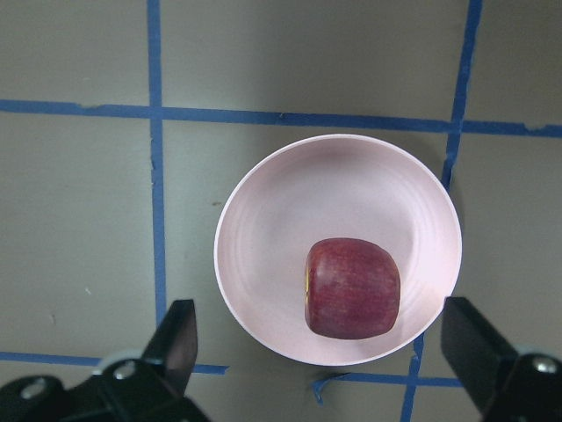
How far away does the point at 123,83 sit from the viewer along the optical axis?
32.3 cm

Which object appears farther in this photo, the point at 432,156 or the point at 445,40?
the point at 432,156

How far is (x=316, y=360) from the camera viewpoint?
14.02 inches

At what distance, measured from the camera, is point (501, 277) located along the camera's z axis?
1.179 ft

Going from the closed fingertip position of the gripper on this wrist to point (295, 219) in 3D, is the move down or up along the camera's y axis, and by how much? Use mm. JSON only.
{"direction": "up", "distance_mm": 30}

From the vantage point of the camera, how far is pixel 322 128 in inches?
12.93

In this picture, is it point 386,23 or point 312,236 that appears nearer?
point 386,23

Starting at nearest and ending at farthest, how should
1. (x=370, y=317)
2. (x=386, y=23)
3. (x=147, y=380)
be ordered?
(x=147, y=380), (x=370, y=317), (x=386, y=23)

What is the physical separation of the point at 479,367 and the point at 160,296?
0.312 metres

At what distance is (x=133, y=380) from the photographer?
0.317ft

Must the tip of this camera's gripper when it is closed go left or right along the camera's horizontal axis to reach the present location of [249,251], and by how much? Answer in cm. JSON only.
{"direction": "left", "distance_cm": 4.4}

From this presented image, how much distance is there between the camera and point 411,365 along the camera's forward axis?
38.8 centimetres

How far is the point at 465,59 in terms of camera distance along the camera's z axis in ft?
1.019

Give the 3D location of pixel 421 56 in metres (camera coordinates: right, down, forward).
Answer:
(0.101, -0.116, 0.311)

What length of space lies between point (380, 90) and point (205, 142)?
145mm

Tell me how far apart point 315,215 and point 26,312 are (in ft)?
0.938

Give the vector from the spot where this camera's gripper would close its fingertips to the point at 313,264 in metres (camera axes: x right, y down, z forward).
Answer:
(0.006, 0.001, 0.137)

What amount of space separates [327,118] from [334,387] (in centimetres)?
25.5

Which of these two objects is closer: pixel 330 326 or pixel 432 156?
pixel 330 326

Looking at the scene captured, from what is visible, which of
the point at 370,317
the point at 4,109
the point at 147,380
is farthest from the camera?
the point at 4,109

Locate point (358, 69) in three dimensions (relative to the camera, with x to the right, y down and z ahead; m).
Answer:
(0.054, -0.107, 0.315)

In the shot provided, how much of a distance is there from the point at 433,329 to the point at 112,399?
340 millimetres

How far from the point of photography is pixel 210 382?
399 millimetres

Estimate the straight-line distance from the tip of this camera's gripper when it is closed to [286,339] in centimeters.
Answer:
21.4

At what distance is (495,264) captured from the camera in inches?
14.03

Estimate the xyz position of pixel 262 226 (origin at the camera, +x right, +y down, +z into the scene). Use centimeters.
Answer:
(-2.1, 1.4, 34.5)

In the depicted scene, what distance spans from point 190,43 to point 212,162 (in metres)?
0.092
